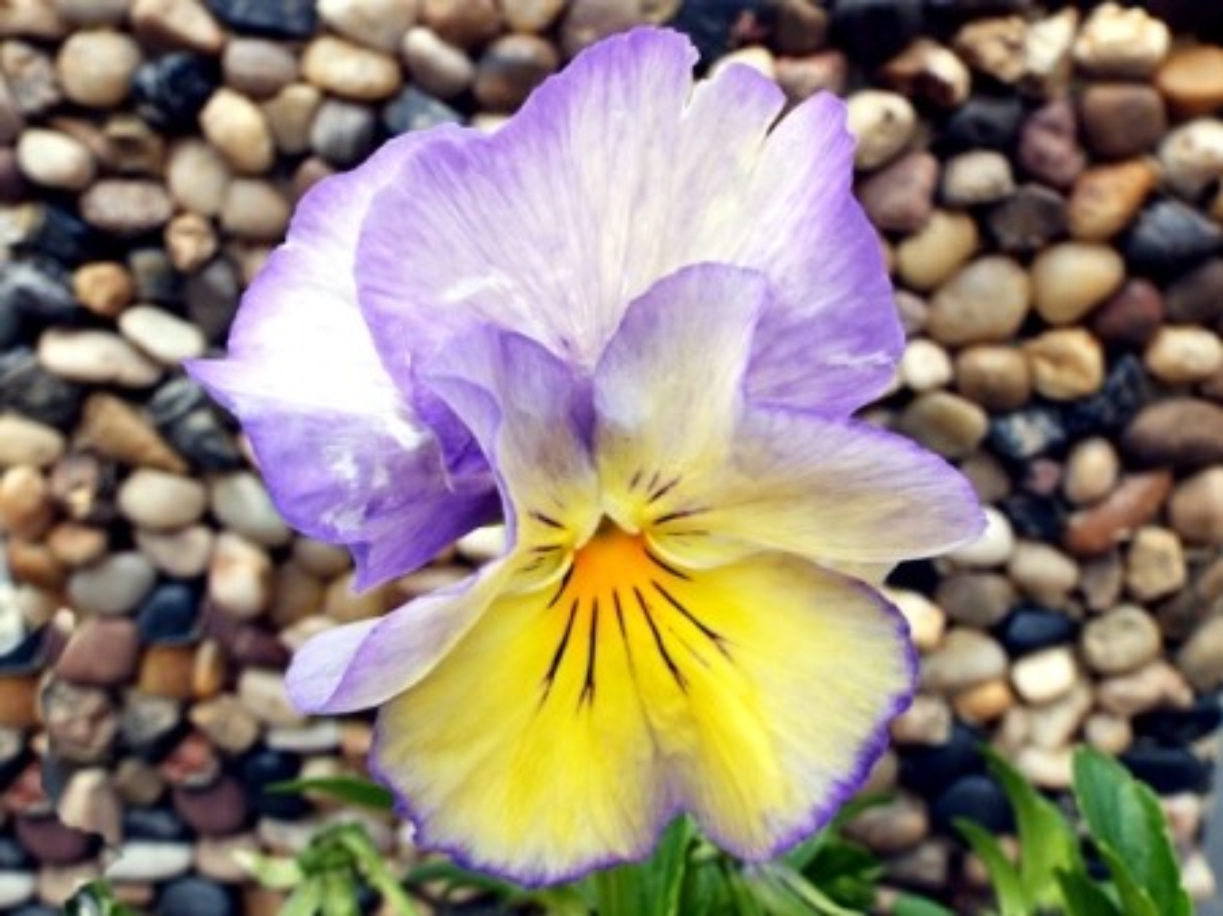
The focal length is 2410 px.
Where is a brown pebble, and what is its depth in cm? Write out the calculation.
Location: (1118, 515)
Opposite edges: (1066, 547), (1170, 474)
Span in pixels = √((1170 - 1066)² + (547 - 474)²) = 127 px
Physical span ≈ 1.7 cm
Distance = focal length × physical span / span in pixels = 2410 × 1.7 / 127 = 32.3 cm
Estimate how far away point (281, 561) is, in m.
0.341
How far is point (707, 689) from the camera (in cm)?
17.3
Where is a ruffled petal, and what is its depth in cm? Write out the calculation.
Location: (645, 713)
Opposite edges: (379, 773), (911, 653)
Span in pixels = √((911 - 379)² + (773 - 653)²) = 545 px
Physical span ≈ 3.9 cm
Distance = focal length × physical span / span in pixels = 2410 × 3.9 / 545 = 17.2 cm
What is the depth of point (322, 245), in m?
0.176
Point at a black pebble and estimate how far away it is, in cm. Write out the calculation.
Location: (1170, 770)
Opposite edges: (1121, 756), (1210, 778)
Span in pixels = √((1210 - 1121)² + (778 - 756)²) = 92 px
Physical span ≈ 1.3 cm
Distance = focal length × physical span / span in pixels = 2410 × 1.3 / 92 = 34.1 cm
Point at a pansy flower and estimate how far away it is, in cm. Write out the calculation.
Location: (607, 463)
Opposite edges: (550, 80), (648, 846)
Span in pixels = √((648 - 550)² + (846 - 80)²) = 772 px
Physical span ≈ 5.5 cm
Distance = focal length × physical span / span in pixels = 2410 × 5.5 / 772 = 17.2 cm
